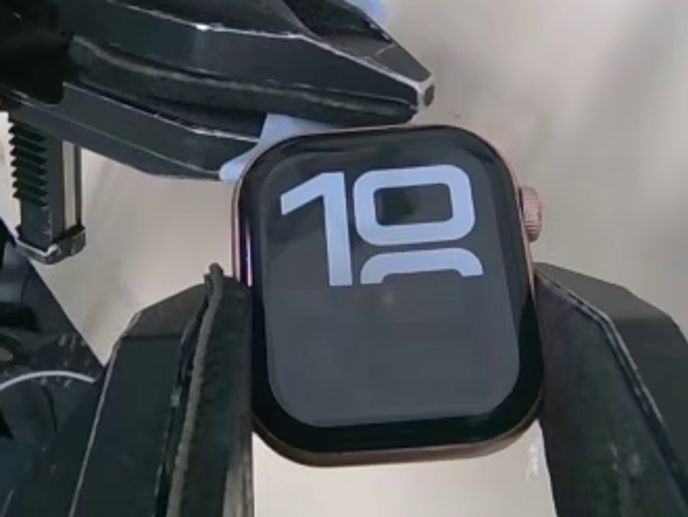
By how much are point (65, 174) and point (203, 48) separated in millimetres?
67

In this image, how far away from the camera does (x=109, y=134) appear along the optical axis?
118 millimetres

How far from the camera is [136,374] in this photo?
0.073 m

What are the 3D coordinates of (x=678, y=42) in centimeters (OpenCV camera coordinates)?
(6.2, -4.0, 15.4)

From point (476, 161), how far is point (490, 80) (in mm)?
91

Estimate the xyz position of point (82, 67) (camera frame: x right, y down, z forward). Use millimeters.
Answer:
(-38, -28, 115)

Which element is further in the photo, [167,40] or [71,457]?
[167,40]

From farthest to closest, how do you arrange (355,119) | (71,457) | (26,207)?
(26,207)
(355,119)
(71,457)

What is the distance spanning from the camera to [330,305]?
94 mm

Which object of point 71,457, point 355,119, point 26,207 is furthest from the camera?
point 26,207

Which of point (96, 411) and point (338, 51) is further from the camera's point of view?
point (338, 51)

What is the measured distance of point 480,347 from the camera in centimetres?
9.1

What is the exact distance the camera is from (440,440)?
0.290ft

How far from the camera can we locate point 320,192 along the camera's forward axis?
98 millimetres

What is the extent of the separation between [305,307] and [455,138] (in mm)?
27

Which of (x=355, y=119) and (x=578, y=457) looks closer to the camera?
(x=578, y=457)

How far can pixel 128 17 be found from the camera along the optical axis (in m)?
0.106

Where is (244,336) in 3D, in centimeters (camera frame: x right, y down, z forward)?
(-1.0, 0.8, 8.4)

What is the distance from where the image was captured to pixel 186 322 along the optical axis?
0.085 metres

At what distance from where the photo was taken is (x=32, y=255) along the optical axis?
0.569 feet

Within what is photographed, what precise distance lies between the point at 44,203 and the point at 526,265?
104 millimetres

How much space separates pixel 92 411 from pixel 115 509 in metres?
0.011

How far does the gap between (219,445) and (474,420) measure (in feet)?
0.108
